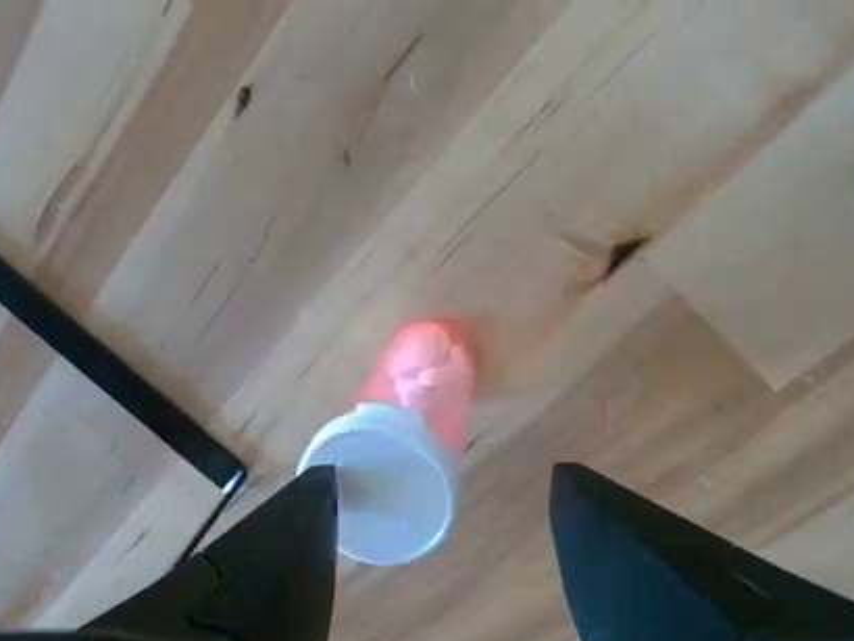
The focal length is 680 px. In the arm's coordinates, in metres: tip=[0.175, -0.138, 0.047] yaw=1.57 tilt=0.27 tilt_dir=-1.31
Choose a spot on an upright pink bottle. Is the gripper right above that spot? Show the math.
Upright pink bottle: at (392, 463)
Where the gripper would land: (455, 489)
Offset right in the picture ≈ -0.009 m
Offset up in the picture ≈ 0.005 m
Picture right, in the arm's axes = (cos(yaw), sin(yaw)) = (cos(1.57), sin(1.57)) = (0.001, 1.000)
Picture up, in the arm's axes = (-sin(yaw), cos(yaw)) = (-1.000, 0.001)
Move = offset right × picture right + offset up × picture up = -0.009 × (0.001, 1.000) + 0.005 × (-1.000, 0.001) = (-0.005, -0.009) m
Target = tip + move = (0.175, -0.138) + (-0.005, -0.009) = (0.170, -0.147) m
Distance to move = √((-0.005)² + (-0.009)²) = 0.010 m
Lined up (within 0.02 m)? 0.010 < 0.02, so yes
